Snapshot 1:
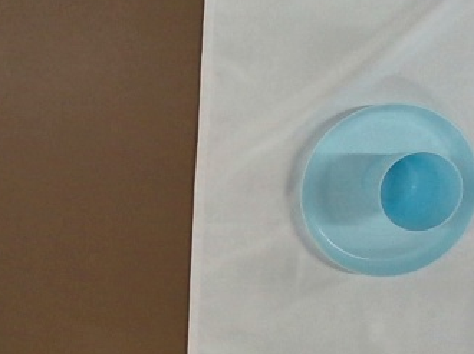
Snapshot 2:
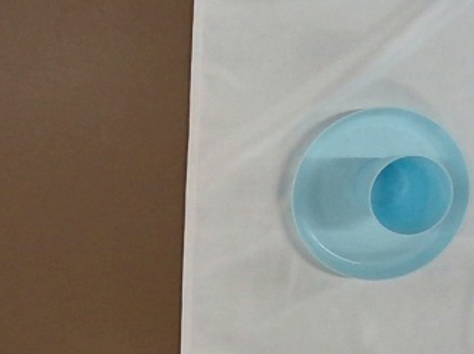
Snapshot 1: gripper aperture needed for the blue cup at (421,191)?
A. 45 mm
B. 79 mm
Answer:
B
